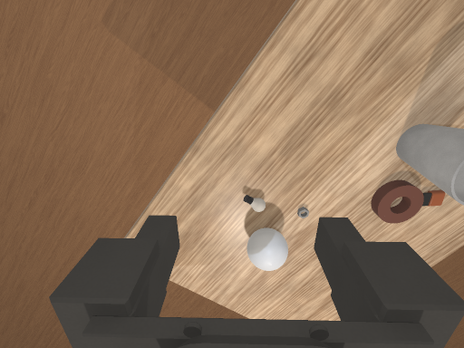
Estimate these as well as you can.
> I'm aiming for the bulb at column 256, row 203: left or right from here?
right
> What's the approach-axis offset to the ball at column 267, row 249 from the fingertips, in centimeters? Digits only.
17.1
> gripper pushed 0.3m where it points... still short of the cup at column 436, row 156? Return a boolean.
False
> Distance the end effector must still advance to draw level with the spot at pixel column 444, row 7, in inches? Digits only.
9.2
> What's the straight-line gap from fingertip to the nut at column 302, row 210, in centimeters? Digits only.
27.8
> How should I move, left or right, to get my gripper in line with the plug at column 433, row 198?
right
